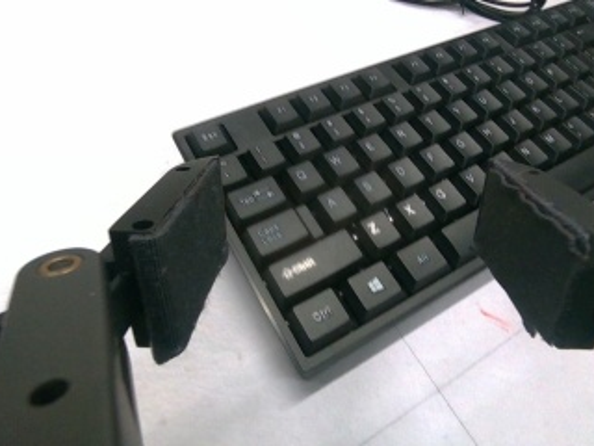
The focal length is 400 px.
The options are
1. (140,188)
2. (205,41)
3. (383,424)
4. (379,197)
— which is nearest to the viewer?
(383,424)

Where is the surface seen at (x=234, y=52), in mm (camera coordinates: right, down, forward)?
(-39, -107, 256)

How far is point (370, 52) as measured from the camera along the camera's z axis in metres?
0.263

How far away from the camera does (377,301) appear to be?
0.150m

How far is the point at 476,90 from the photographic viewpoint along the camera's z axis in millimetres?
218

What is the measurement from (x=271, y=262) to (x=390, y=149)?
83mm

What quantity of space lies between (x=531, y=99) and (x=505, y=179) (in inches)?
6.13

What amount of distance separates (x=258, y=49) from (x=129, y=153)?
10.9 cm

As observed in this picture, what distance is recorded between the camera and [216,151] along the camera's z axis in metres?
0.187

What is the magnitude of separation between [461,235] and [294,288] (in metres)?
0.075

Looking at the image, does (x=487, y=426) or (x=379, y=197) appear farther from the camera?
(x=379, y=197)

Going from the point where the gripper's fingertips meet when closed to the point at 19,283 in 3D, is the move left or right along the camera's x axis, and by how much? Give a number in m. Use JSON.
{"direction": "left", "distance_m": 0.060}

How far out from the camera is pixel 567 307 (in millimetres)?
76

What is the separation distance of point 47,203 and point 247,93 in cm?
11.7

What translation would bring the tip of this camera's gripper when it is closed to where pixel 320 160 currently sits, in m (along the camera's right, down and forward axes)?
(-0.001, -0.024, 0.079)

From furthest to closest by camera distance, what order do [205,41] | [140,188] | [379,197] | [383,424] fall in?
[205,41] → [140,188] → [379,197] → [383,424]

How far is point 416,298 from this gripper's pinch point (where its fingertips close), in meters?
0.069

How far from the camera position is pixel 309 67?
0.826ft

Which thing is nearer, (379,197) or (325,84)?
(379,197)

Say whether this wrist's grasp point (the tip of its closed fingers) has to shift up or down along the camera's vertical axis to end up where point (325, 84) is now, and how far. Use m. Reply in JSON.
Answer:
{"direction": "up", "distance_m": 0.069}

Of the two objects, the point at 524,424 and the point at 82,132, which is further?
the point at 82,132

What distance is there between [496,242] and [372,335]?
66 millimetres

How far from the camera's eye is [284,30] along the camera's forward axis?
10.70 inches

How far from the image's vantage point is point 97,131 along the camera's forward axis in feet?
0.708

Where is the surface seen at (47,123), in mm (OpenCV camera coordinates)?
(-129, -52, 217)

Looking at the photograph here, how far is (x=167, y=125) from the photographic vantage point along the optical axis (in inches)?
8.66

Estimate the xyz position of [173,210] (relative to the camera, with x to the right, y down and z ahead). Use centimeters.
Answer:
(-2.5, -0.2, 8.5)
